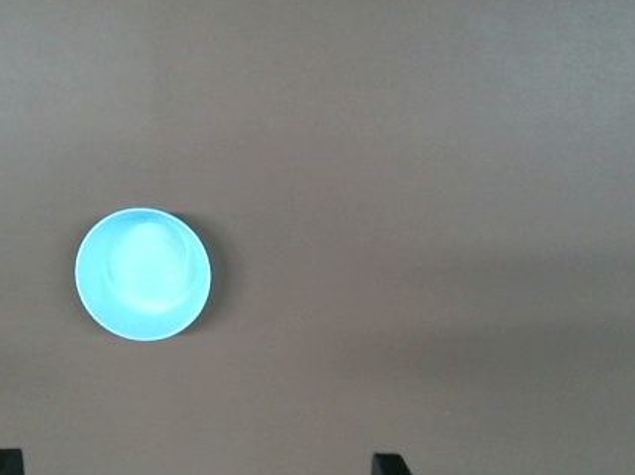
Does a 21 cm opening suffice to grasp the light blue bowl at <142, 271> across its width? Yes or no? yes
